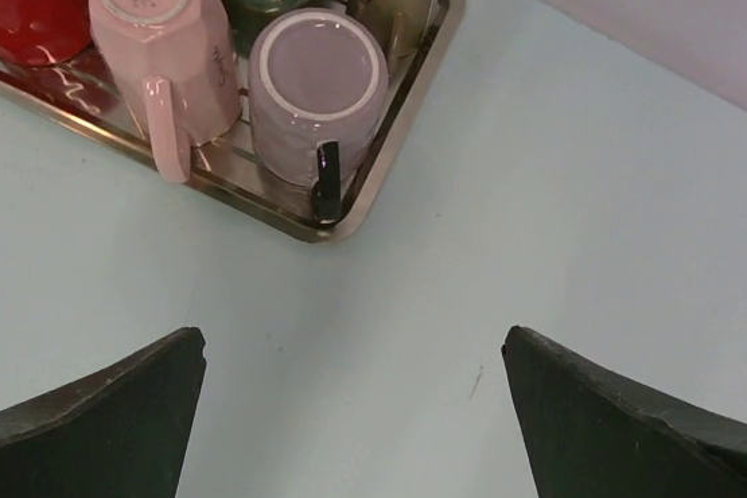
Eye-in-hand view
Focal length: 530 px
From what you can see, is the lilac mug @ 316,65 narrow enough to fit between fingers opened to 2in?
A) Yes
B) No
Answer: B
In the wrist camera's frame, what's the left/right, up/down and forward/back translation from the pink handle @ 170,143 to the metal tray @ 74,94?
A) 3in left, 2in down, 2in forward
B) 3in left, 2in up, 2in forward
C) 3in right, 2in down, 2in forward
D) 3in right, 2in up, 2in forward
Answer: B
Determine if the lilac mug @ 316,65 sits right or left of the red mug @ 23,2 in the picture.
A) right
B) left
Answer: A
